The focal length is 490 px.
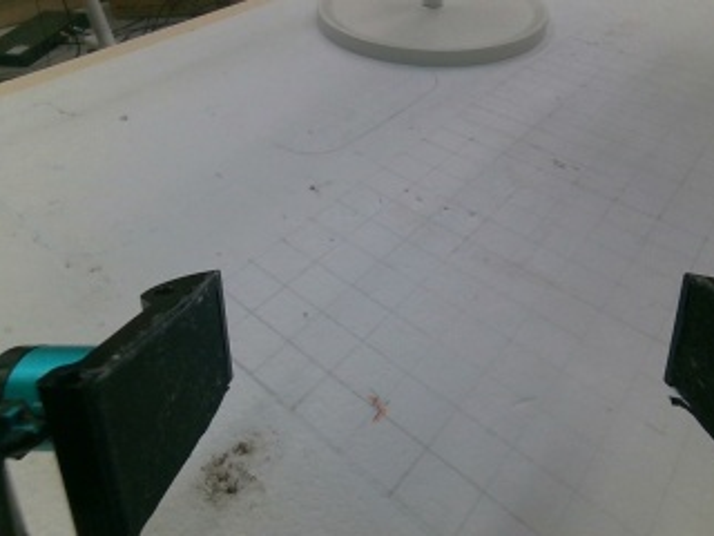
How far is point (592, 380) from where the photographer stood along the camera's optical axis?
18.2 centimetres

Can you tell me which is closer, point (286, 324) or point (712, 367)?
point (712, 367)

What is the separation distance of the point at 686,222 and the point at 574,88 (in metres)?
0.15

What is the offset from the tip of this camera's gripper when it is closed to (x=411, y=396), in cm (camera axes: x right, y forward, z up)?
(0.1, 7.1, -4.1)

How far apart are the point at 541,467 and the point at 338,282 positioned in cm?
11.4

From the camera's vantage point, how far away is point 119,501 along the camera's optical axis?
0.06 meters

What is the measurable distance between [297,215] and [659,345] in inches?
7.12

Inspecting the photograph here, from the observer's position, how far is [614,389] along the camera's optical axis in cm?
17.9

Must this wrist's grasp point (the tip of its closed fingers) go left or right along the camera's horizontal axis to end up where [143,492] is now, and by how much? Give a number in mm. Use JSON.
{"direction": "left", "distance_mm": 48}

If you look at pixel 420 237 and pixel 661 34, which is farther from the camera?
pixel 661 34

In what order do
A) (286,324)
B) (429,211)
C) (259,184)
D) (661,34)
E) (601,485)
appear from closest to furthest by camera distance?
1. (601,485)
2. (286,324)
3. (429,211)
4. (259,184)
5. (661,34)

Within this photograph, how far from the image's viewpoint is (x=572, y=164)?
0.28 metres

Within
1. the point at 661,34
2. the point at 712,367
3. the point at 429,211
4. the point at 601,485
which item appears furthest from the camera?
the point at 661,34

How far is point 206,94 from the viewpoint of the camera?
13.91 inches

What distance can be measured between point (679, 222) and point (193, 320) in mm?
256

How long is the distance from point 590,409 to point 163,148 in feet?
0.91

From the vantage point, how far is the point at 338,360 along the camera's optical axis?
0.645 ft

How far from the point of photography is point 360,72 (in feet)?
1.21

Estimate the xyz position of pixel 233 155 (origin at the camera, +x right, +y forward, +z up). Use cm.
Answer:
(-7.4, 30.1, 6.8)

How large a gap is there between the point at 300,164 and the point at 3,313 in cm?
16.0

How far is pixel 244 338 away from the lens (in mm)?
207

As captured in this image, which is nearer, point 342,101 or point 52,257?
point 52,257

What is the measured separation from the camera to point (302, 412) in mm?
182

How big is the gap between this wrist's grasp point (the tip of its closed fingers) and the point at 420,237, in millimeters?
133

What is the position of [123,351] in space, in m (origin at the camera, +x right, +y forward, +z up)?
(-0.030, 0.066, -0.011)

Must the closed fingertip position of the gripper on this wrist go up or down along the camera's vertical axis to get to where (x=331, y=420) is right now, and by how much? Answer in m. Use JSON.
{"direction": "down", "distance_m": 0.049}

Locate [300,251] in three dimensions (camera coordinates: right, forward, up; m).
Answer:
(-0.027, 0.240, 0.008)
